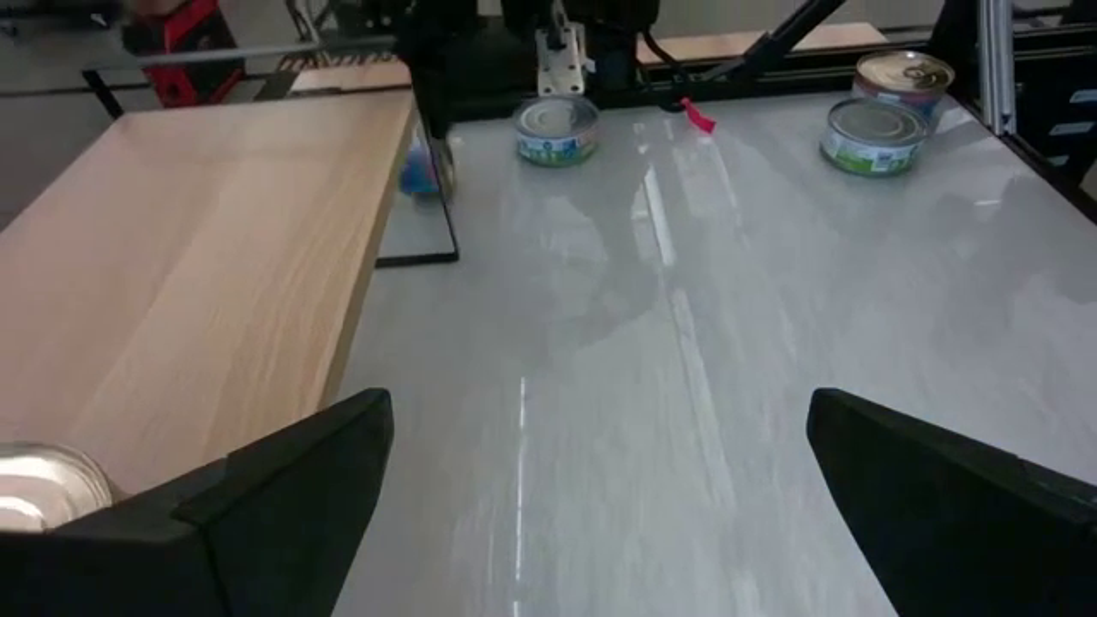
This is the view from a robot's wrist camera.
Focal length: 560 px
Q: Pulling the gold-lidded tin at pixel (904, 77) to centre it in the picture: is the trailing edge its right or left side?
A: right
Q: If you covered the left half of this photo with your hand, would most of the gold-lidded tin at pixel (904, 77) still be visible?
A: yes
